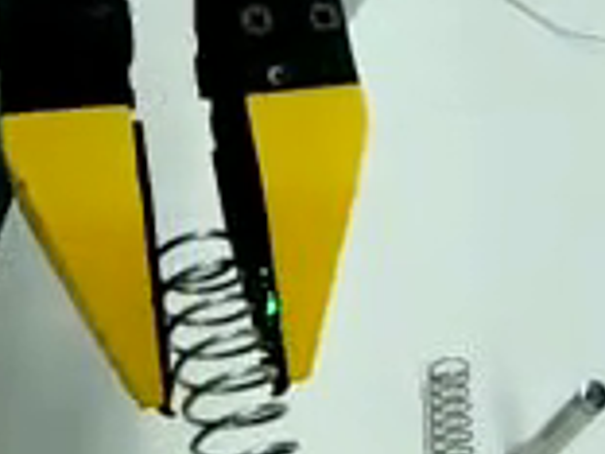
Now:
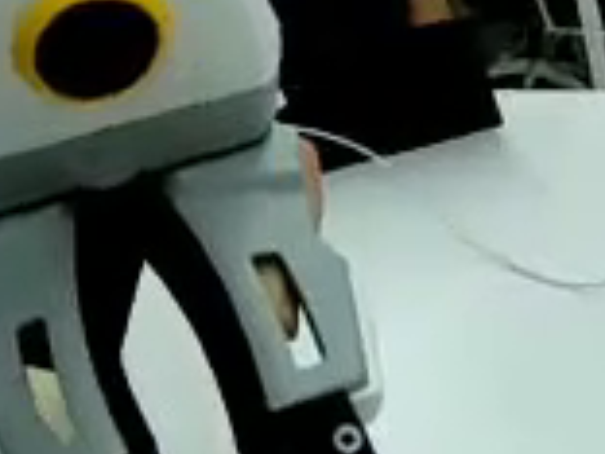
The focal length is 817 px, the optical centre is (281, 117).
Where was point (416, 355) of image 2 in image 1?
[397, 62]
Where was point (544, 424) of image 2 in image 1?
[514, 165]
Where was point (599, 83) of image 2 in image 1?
out of view
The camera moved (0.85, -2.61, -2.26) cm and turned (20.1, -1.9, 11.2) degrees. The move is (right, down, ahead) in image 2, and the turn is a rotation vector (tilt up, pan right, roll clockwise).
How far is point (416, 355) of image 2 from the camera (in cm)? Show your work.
Match in image 1: (397, 62)
Lens distortion: too large to triangulate
Estimated depth ≈ 45.0 cm
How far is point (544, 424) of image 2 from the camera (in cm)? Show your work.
Match in image 1: (514, 165)
Lens distortion: too large to triangulate
Estimated depth ≈ 39.2 cm
